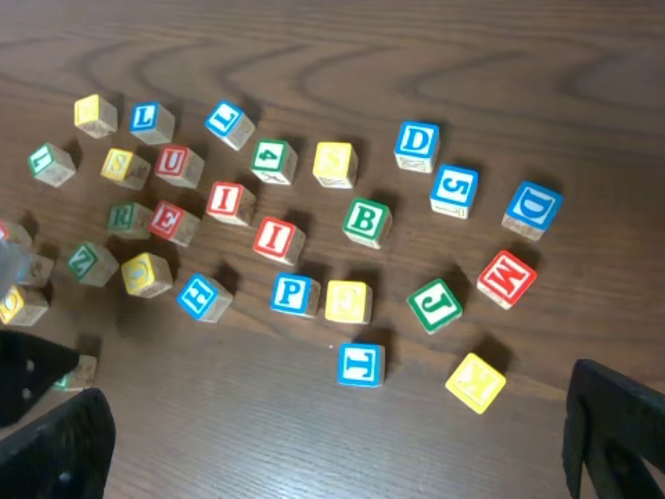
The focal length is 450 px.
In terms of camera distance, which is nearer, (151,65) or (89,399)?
(89,399)

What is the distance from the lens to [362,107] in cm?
41.6

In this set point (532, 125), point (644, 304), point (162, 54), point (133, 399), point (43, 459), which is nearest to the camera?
point (43, 459)

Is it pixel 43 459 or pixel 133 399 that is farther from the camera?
pixel 133 399

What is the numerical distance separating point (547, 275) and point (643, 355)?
81mm

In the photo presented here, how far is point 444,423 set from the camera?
336 mm

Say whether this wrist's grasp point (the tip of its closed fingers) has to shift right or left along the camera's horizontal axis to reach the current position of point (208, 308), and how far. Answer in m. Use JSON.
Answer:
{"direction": "left", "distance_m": 0.103}

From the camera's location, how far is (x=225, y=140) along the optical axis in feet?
1.391

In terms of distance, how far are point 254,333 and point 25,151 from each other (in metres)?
0.372

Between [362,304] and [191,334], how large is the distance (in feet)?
0.552

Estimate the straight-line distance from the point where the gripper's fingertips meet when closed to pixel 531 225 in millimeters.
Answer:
276

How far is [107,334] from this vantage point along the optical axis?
1.415ft

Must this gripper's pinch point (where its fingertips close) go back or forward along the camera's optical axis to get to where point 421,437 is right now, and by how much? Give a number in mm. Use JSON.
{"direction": "forward", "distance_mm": 243}

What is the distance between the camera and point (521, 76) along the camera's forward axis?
38.3 cm

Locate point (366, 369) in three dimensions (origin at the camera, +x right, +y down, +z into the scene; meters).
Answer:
(0.025, 0.088, 0.331)

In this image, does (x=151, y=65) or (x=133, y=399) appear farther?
(x=151, y=65)

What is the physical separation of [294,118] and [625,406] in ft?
1.305

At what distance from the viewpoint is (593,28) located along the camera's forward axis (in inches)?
14.84

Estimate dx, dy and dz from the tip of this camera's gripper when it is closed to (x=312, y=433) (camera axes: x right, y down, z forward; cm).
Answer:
(-1.4, 11.3, 26.5)

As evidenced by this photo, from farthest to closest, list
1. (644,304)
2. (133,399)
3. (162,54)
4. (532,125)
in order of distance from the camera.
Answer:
1. (162,54)
2. (133,399)
3. (532,125)
4. (644,304)

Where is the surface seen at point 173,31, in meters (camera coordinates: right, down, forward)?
(-0.180, -0.247, 0.502)

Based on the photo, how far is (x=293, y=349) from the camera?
1.246 feet

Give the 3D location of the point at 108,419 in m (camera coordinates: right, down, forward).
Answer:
(-0.047, 0.036, 0.094)

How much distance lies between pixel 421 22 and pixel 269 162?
0.197 metres

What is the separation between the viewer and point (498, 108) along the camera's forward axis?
15.06 inches

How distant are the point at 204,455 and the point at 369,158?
0.293 metres

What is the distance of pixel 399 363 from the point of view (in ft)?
1.163
